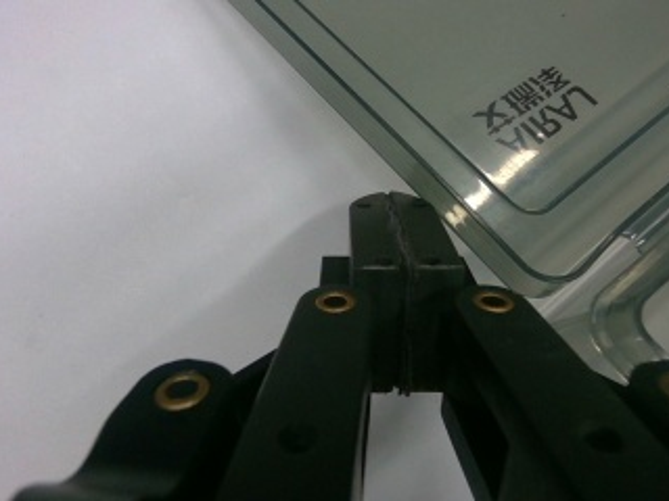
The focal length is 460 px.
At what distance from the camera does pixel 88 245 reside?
0.374ft

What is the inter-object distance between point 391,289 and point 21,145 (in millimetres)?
106

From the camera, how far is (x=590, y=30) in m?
0.13

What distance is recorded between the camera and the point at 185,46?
131 millimetres

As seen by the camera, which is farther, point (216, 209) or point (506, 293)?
point (216, 209)

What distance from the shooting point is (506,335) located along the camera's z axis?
0.07 m

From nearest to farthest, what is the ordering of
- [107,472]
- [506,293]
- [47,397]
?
[107,472], [506,293], [47,397]

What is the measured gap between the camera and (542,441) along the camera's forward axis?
1.96 inches

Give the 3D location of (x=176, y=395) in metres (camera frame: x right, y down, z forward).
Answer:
(-0.021, 0.019, 0.061)

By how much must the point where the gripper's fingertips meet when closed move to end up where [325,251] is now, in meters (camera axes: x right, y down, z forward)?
(-0.017, -0.002, 0.003)

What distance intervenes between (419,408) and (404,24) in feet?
0.35

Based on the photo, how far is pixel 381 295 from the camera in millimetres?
84

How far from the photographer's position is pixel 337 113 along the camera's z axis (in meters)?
0.12

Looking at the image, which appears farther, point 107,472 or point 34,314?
point 34,314

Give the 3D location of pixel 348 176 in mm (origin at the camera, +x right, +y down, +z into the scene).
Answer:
(4, -20, 120)

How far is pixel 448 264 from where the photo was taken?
0.271 feet

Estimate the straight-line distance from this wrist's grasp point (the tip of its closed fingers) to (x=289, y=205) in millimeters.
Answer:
31

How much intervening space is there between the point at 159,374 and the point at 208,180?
0.214 feet

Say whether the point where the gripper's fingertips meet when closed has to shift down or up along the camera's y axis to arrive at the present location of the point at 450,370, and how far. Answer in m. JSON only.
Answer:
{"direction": "down", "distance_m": 0.020}

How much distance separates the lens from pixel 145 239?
0.11m

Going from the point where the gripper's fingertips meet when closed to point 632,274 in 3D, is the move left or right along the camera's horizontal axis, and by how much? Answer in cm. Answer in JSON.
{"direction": "right", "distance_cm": 5.9}

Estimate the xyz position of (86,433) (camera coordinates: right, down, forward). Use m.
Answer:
(-0.054, 0.040, 0.101)

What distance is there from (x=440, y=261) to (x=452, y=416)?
0.03 m

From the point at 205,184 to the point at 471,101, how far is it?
0.08 metres

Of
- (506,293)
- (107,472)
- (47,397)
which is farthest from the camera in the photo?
(47,397)
